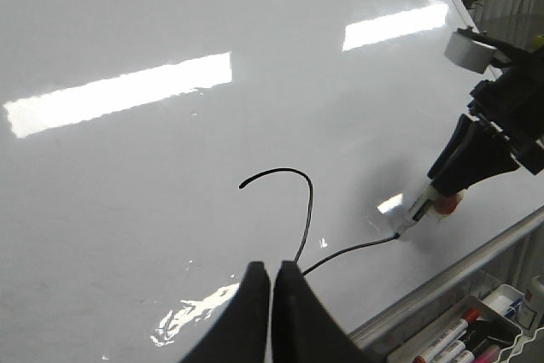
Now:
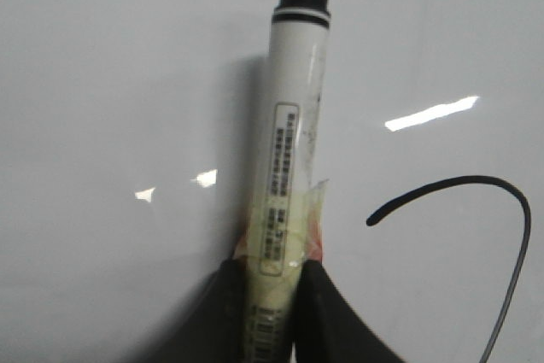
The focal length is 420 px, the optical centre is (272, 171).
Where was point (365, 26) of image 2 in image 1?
[223, 123]
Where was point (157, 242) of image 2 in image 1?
[165, 196]
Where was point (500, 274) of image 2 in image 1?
[300, 205]
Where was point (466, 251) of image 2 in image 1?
[282, 196]
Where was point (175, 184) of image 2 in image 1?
[168, 177]
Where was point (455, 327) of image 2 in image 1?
[285, 226]
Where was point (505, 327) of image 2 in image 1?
[308, 226]
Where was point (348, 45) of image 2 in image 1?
[218, 130]
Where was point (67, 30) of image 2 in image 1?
[131, 136]
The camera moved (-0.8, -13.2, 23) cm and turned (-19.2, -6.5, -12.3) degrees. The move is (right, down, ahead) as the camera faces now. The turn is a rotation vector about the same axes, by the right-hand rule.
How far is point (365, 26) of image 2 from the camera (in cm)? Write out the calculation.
Same point in image 1: (223, 123)
Lens distortion: small
Corrected for the turn = (223, 123) rotated by (19.2, 6.5, 12.3) degrees = (297, -35)
Disparity in x = 297 - 365 = -68 px
Pixels from centre = 297 - 272 = 25 px
Depth = (focal length * move right - pixels from centre * move ahead) / disparity = (420 * (-0.8) - 25 * 23) / (-68) = (-336 - 575) / (-68) = -911 / (-68) = 13.4 cm
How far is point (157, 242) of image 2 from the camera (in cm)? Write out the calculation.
Same point in image 1: (165, 196)
Lens distortion: small
Corrected for the turn = (165, 196) rotated by (19.2, 6.5, 12.3) degrees = (223, 35)
Disparity in y = 35 - 242 = -207 px
Pixels from centre = 35 - 171 = -136 px
Depth = (focal length * move down - pixels from centre * move ahead) / disparity = (420 * (-13.2) - (-136) * 23) / (-207) = (-5544 - (-3128)) / (-207) = -2416 / (-207) = 11.7 cm
